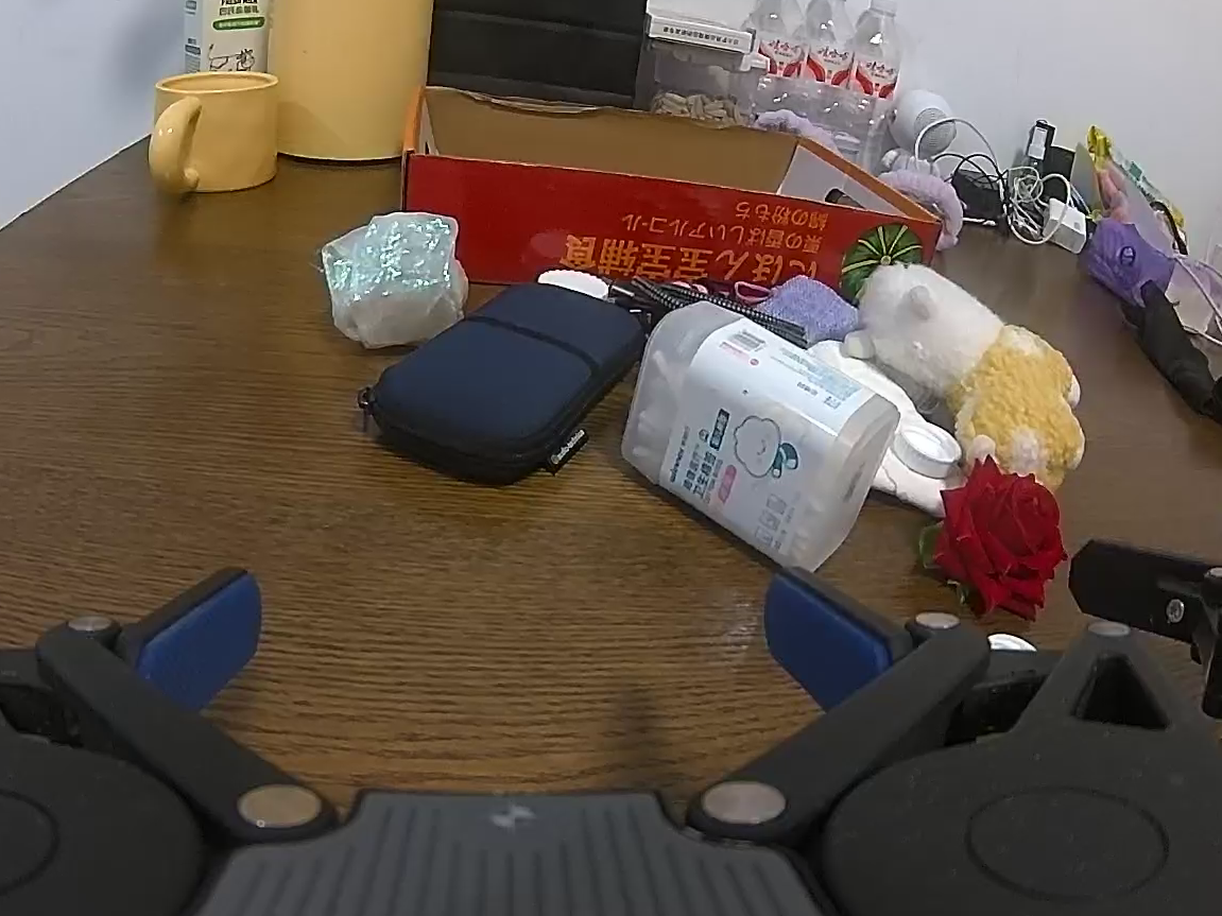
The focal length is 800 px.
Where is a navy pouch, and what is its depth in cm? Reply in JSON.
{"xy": [508, 382], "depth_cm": 29.6}
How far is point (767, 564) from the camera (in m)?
0.26
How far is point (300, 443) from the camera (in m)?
0.29
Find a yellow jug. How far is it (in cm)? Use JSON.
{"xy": [355, 0], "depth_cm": 56.8}
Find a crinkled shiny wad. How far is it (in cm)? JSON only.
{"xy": [395, 281], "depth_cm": 33.1}
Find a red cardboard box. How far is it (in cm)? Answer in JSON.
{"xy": [668, 229], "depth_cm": 42.5}
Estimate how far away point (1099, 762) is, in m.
0.05
